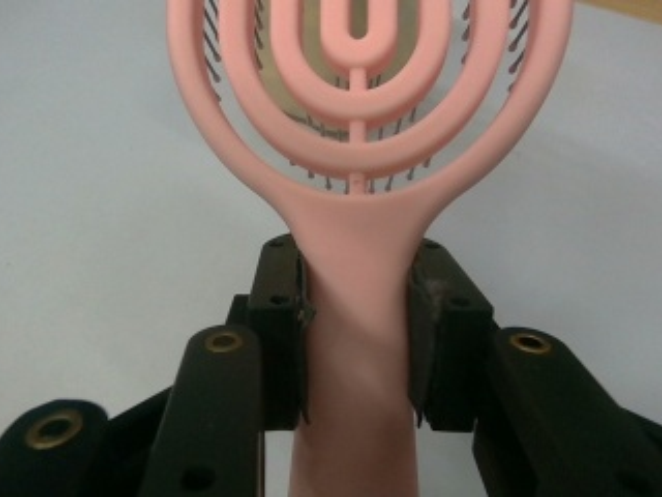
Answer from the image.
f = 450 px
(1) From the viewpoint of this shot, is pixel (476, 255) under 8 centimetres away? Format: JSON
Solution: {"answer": false}
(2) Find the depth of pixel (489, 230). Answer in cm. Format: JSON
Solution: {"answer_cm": 21.7}
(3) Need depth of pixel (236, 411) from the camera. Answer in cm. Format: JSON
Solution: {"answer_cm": 5.6}
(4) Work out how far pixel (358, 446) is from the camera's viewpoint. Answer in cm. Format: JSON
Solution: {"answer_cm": 8.6}
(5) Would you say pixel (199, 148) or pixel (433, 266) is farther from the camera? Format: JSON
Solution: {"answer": "pixel (199, 148)"}
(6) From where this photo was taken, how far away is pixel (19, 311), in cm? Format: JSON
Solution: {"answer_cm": 21.1}
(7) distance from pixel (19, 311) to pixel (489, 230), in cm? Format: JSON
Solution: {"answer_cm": 23.1}
